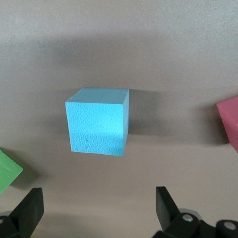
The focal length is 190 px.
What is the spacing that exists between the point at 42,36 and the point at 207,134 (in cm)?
23.5

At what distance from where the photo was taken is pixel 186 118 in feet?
0.79

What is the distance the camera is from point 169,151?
0.26 m

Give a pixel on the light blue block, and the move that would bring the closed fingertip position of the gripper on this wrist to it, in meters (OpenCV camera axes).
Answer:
(98, 121), offset (-0.004, -0.058, 0.026)

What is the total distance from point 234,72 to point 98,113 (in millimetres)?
155

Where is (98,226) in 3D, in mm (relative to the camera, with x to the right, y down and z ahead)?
(-38, 197, 347)

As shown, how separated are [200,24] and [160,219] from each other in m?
0.19

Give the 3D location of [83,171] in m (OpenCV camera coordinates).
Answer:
(-0.055, 0.083, 0.298)

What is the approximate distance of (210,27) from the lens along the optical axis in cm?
19.7

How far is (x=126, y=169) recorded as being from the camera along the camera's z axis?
28.5cm

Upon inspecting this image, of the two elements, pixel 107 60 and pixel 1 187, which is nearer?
pixel 107 60

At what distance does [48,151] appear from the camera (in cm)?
29.1

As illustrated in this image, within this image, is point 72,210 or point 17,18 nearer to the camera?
point 17,18

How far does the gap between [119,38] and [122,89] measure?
0.189ft

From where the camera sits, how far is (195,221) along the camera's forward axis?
0.10 metres

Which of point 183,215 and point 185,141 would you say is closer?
point 183,215

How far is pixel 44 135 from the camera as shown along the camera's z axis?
0.28 m

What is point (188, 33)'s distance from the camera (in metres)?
0.20
